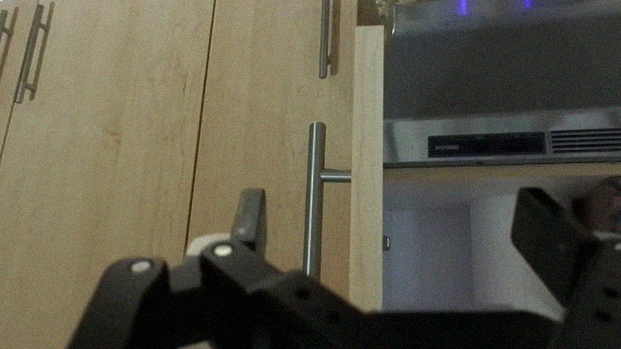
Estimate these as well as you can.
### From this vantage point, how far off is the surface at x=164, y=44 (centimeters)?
approx. 77.9cm

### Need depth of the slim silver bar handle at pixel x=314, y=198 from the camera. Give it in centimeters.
approx. 30.9cm

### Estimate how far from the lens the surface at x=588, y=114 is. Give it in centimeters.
approx. 58.0cm

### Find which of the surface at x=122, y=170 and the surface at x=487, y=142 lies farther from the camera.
the surface at x=122, y=170

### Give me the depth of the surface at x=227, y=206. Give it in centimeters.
approx. 68.3cm

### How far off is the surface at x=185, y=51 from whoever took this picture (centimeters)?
approx. 76.5cm

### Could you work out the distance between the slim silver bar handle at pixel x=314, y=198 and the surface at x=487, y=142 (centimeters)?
approx. 38.1cm

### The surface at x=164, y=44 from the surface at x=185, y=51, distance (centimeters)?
approx. 4.5cm

